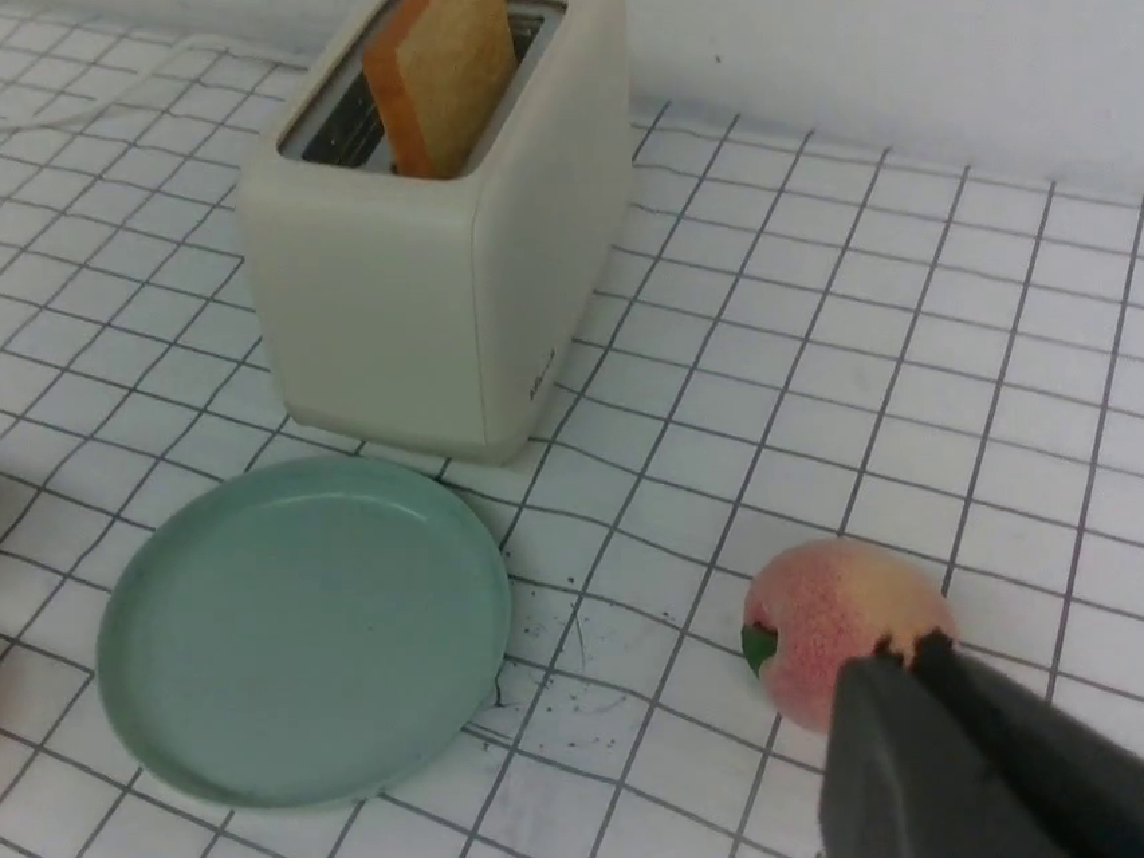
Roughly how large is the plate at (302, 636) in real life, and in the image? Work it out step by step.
True span ≈ 18.8 cm
Edges: (97, 673), (510, 594)
Span in the image = √((510 - 97)² + (673 - 594)²) = 420 px
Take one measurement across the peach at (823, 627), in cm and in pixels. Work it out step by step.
True span ≈ 7.4 cm
Edges: (757, 675), (912, 564)
Span in the image = √((912 - 757)² + (675 - 564)²) = 191 px
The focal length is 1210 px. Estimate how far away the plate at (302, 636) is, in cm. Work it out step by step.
Distance from the camera = focal length · true span / span in the image = 1210 · 18.8 / 420 = 54.2 cm
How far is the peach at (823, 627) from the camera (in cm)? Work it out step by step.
Distance from the camera = focal length · true span / span in the image = 1210 · 7.4 / 191 = 46.9 cm
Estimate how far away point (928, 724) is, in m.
0.094
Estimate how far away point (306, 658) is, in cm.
54.9
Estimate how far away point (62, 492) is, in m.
0.647
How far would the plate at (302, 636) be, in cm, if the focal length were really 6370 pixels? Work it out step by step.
Distance from the camera = focal length · true span / span in the image = 6370 · 18.8 / 420 = 285.1 cm
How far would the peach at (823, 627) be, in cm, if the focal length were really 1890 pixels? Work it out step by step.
Distance from the camera = focal length · true span / span in the image = 1890 · 7.4 / 191 = 73.2 cm
